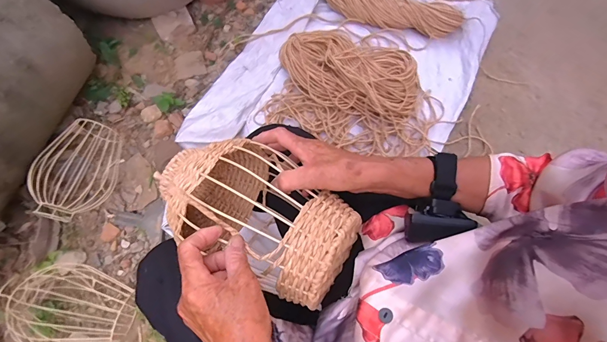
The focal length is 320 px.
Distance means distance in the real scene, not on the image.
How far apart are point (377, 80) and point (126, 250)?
83.8 cm

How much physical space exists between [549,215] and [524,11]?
131.7 cm

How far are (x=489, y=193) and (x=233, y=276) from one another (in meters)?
0.283

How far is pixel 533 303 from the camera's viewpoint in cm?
21.2

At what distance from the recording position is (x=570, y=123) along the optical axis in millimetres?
1009

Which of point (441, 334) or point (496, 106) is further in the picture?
point (496, 106)

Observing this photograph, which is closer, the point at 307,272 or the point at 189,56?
the point at 307,272

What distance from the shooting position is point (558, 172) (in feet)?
1.075

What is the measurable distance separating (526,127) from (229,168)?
3.140ft

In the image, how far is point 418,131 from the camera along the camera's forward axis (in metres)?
0.959

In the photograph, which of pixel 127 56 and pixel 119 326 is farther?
pixel 127 56

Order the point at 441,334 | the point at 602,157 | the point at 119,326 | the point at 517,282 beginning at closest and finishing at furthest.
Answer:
1. the point at 517,282
2. the point at 441,334
3. the point at 602,157
4. the point at 119,326

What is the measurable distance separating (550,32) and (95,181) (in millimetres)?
1589

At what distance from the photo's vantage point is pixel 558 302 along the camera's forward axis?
200mm

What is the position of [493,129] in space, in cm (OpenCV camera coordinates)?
(57.5, -12.5, 98.1)

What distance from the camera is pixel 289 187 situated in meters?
0.359

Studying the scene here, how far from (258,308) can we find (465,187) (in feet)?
0.820

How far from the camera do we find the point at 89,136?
3.085 ft

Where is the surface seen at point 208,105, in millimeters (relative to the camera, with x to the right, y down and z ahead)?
(-288, -199, 981)

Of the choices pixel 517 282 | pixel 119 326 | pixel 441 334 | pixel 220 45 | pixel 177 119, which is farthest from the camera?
pixel 220 45

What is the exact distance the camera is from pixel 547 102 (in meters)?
1.041

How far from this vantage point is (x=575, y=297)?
19.4 centimetres

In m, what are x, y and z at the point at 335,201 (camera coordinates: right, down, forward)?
(0.037, 0.035, 0.373)
